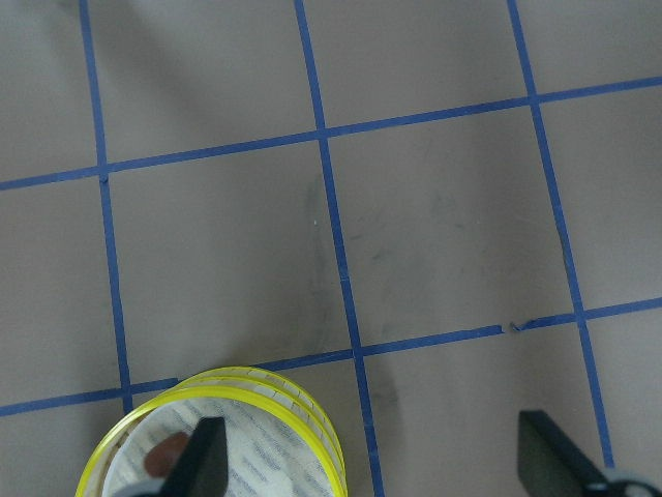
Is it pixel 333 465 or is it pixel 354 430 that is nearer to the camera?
pixel 333 465

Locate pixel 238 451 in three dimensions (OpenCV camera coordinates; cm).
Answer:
(-8.5, 17.7, 41.0)

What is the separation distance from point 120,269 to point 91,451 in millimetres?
190

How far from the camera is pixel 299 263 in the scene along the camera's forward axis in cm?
51.0

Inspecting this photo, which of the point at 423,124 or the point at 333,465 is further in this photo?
the point at 423,124

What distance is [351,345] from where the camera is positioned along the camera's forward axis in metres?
0.501

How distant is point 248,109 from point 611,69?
1.332ft

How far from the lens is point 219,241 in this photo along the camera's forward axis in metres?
0.513

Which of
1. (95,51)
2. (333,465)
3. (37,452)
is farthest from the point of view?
(95,51)

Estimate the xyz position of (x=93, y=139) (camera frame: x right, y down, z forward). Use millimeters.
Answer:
(-268, -117, 526)

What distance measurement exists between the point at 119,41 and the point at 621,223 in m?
0.588

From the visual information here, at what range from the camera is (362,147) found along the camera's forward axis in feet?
1.716

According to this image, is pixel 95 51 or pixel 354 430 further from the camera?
pixel 95 51

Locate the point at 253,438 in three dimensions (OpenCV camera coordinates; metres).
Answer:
(-0.071, 0.166, 0.410)

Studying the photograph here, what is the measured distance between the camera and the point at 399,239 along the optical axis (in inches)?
20.17

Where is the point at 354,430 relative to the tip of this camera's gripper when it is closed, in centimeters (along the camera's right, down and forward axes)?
(0.7, 13.0, 33.3)

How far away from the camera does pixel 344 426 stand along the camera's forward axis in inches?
19.39

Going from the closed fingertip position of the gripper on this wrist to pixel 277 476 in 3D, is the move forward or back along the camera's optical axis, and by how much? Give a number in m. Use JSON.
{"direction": "forward", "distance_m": 0.247}

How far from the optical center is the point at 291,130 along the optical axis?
1.723ft

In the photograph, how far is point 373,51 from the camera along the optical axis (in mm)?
534

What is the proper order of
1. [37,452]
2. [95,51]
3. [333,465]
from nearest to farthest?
[333,465] → [37,452] → [95,51]

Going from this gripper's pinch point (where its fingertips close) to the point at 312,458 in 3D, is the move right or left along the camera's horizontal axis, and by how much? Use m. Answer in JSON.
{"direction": "left", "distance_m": 0.031}

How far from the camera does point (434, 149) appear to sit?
52.2cm

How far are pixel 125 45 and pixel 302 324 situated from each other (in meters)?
0.370

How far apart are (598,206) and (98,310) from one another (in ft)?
1.791

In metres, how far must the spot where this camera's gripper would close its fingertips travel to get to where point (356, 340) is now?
0.344

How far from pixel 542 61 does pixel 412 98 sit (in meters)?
0.152
